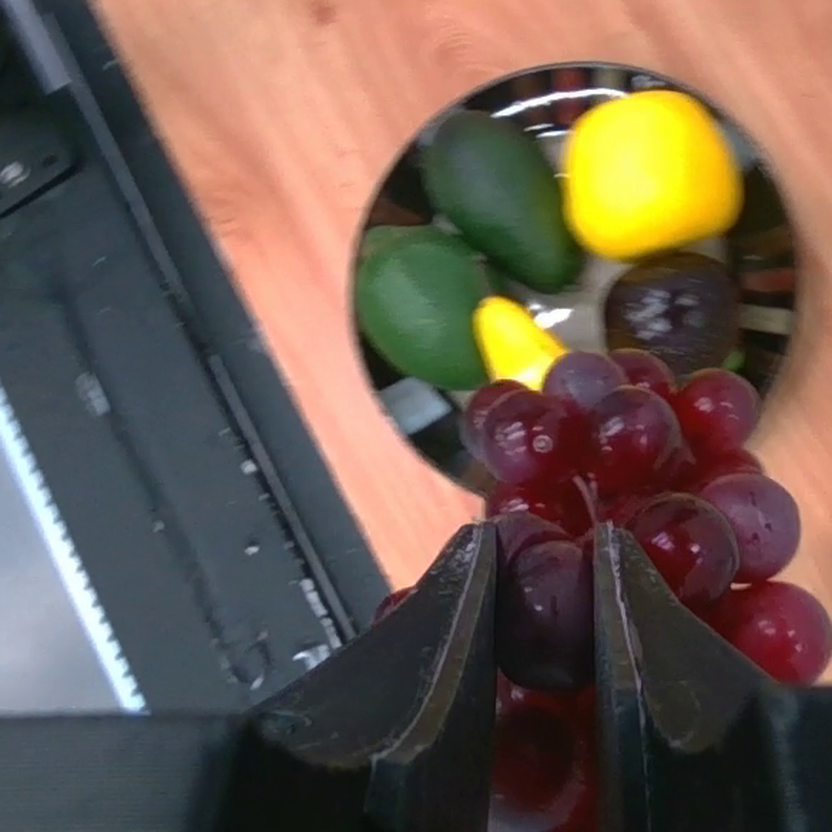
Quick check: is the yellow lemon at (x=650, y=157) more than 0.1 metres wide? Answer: No
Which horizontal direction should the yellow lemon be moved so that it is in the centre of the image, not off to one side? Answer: left
